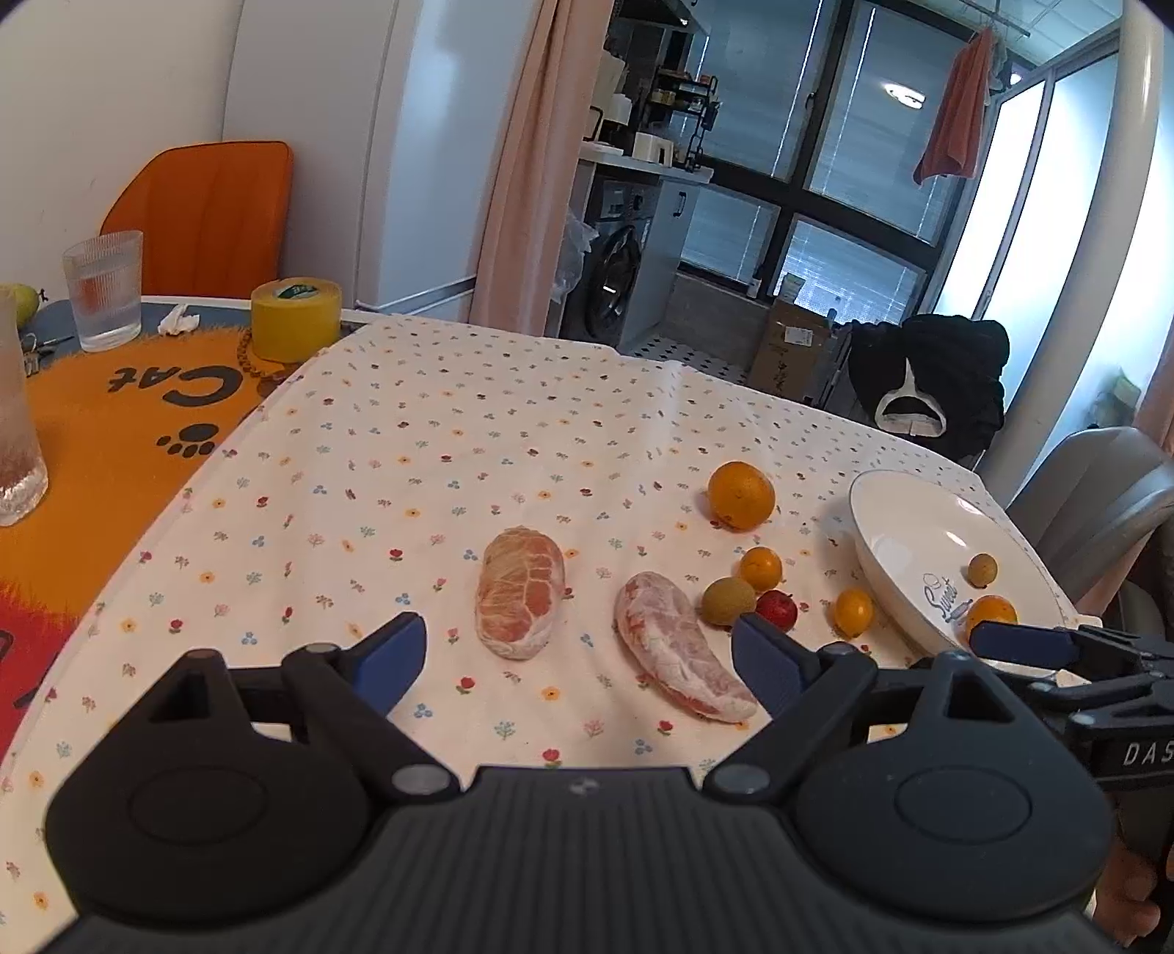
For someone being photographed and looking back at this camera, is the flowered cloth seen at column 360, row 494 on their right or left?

Right

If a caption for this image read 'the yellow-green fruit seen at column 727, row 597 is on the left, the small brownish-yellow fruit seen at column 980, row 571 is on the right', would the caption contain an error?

No

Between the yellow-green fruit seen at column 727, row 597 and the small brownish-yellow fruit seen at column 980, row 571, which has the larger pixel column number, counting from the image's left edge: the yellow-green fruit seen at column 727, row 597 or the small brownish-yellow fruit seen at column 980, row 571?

The small brownish-yellow fruit

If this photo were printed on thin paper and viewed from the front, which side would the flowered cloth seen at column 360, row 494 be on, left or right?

Left

